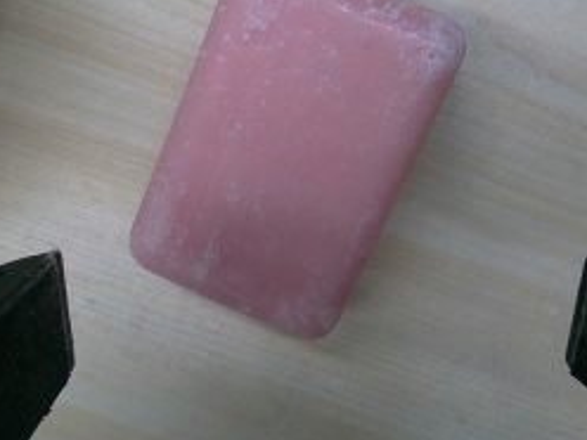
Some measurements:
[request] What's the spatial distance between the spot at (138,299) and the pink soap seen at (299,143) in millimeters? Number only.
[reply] 73
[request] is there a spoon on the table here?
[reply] no, there's no spoon in view.
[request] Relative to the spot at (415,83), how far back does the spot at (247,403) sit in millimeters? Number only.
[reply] 43
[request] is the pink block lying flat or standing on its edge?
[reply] it's lying flat on the wooden surface.
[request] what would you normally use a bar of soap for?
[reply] it's normally used with water for washing your hands or body.
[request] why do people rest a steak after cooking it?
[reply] resting lets the juices settle back into the meat so fewer run out when you cut it.
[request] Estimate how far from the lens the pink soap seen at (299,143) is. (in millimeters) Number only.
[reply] 110
